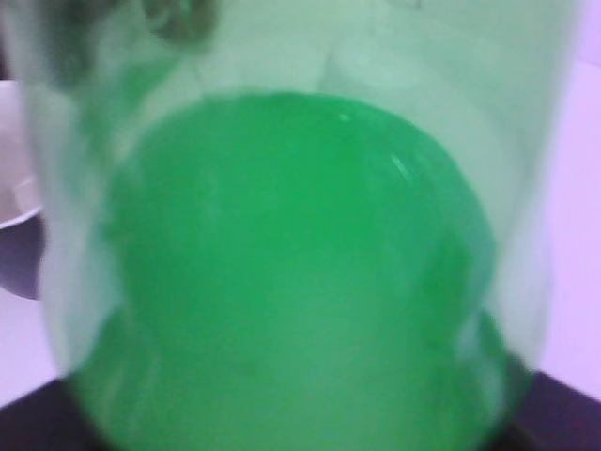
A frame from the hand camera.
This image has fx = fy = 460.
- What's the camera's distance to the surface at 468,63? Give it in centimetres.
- 29.1 cm
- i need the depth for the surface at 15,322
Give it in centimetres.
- 20.8 cm
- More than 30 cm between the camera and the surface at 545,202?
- no
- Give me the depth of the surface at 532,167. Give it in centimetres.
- 26.2 cm
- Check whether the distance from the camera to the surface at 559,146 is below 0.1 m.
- no
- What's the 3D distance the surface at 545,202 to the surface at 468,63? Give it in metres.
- 0.100 m
